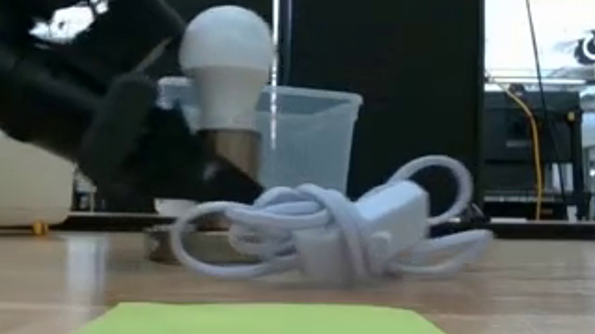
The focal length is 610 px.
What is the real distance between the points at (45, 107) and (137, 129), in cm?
8.6
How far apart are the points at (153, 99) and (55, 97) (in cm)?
8.6
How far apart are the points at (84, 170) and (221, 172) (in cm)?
9.2
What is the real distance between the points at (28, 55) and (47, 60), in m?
0.011
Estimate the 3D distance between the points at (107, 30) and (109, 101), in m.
0.084
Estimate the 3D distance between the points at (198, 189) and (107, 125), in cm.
8.2
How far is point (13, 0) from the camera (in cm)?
34.2
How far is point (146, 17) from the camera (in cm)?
35.3
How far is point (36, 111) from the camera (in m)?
0.340
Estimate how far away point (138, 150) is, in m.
0.323
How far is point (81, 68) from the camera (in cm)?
35.4
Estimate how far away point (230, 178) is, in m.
0.357
